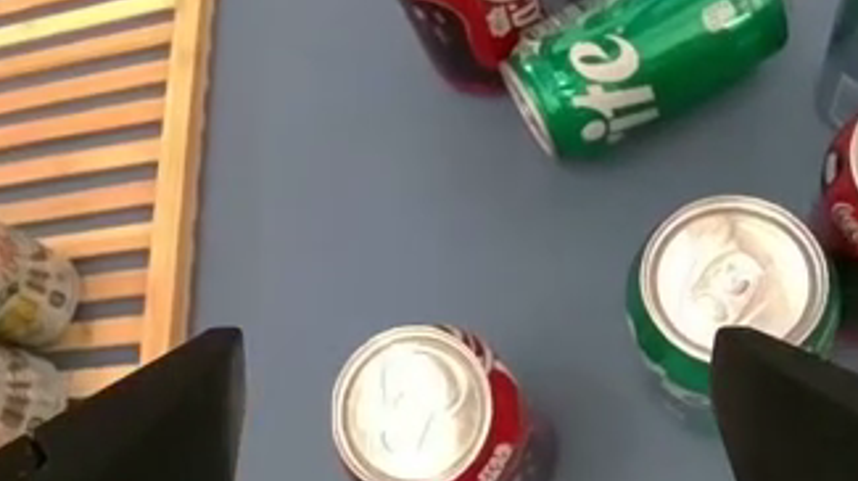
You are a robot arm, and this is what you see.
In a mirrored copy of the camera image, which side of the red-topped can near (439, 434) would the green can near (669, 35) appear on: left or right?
left
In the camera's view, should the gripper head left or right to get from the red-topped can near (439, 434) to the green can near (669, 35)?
right
